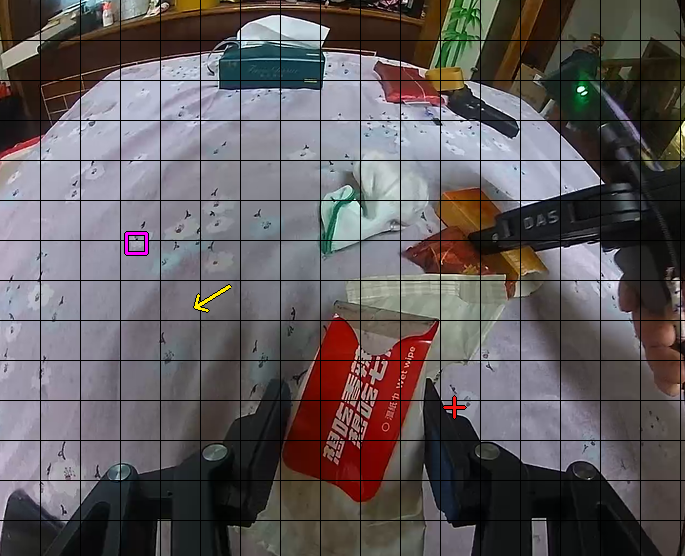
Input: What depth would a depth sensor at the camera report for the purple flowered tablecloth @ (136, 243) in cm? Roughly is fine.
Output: Approx. 22cm.
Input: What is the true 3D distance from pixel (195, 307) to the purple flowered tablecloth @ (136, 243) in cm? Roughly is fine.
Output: Approx. 8cm.
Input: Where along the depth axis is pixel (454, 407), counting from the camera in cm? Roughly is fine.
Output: Approx. 18cm.
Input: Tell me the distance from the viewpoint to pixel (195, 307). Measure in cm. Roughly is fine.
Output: Approx. 20cm.
